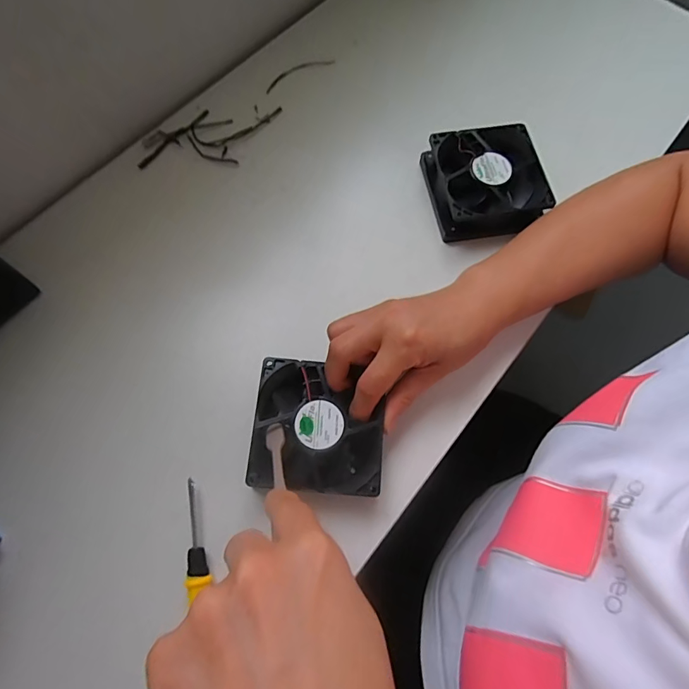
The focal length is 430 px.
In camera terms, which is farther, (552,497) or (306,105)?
(306,105)

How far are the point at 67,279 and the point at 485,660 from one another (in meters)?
0.43

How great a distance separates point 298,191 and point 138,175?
0.493 ft

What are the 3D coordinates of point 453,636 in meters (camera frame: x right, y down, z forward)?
(0.098, 0.262, 0.385)

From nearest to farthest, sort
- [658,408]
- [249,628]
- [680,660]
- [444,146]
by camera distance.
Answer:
1. [249,628]
2. [680,660]
3. [658,408]
4. [444,146]

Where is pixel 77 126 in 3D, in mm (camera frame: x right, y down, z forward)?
(-231, -189, 371)

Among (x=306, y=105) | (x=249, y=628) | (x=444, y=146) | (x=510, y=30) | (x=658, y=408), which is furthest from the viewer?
(x=510, y=30)

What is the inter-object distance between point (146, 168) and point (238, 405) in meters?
0.24

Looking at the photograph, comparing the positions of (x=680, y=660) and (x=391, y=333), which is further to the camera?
(x=391, y=333)

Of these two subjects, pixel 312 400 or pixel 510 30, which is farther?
pixel 510 30

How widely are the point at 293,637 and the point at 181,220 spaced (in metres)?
0.37

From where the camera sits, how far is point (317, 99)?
0.45 m

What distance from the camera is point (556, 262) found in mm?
325

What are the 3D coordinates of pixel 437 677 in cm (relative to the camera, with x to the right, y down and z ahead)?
(8.4, 30.2, 38.9)

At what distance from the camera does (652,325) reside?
1.820ft

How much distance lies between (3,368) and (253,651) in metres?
0.35

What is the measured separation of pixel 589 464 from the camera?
0.27 meters

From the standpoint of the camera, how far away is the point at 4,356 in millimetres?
365

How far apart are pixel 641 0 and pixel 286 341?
2.063 feet

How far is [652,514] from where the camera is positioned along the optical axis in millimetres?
218

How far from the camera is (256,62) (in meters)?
0.45

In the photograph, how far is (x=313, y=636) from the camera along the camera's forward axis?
143 mm

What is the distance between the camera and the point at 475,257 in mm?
390
